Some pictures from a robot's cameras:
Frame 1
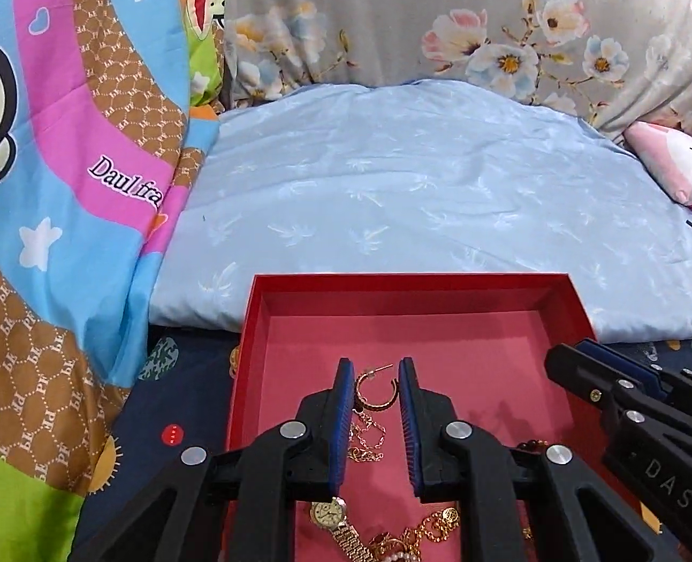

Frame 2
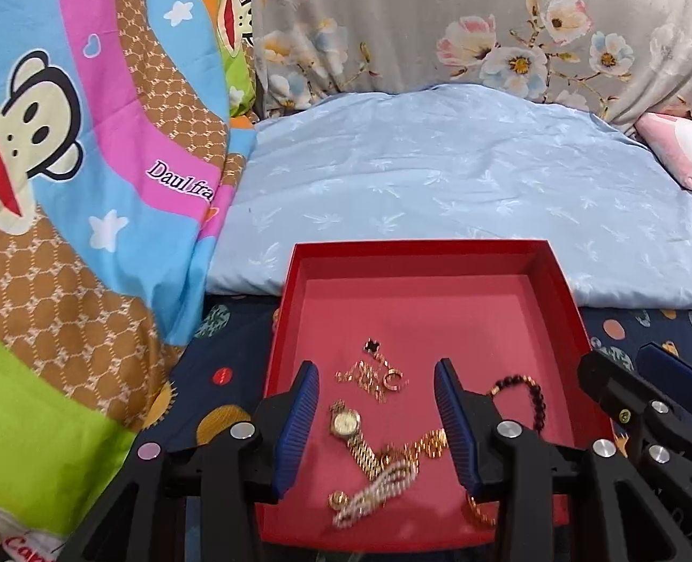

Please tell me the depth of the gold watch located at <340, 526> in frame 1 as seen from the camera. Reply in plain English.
I'd estimate 152 millimeters.
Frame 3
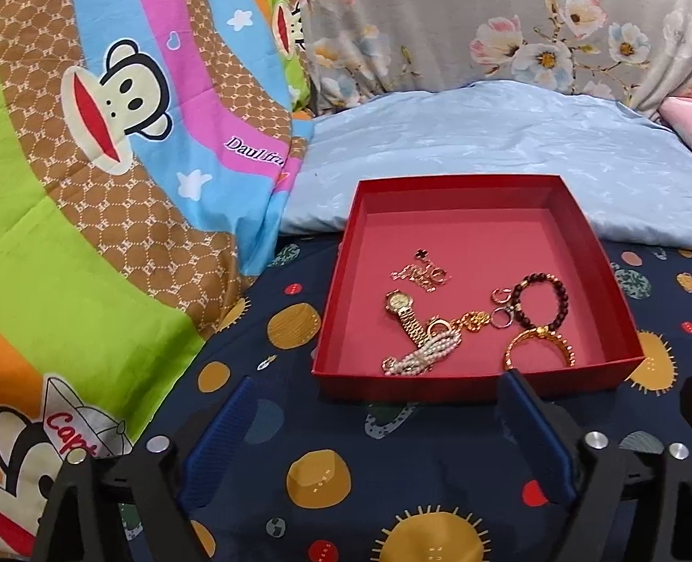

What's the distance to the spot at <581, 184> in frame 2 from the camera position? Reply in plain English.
Its depth is about 472 millimeters.
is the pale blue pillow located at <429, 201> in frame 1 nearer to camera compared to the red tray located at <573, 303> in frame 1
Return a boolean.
False
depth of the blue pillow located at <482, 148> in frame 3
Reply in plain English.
Close to 535 millimeters.
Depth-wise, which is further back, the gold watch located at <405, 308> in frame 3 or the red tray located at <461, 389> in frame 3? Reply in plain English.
The gold watch sits farther back.
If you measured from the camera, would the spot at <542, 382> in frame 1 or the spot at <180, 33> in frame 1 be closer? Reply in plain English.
The spot at <542, 382> in frame 1 is in front.
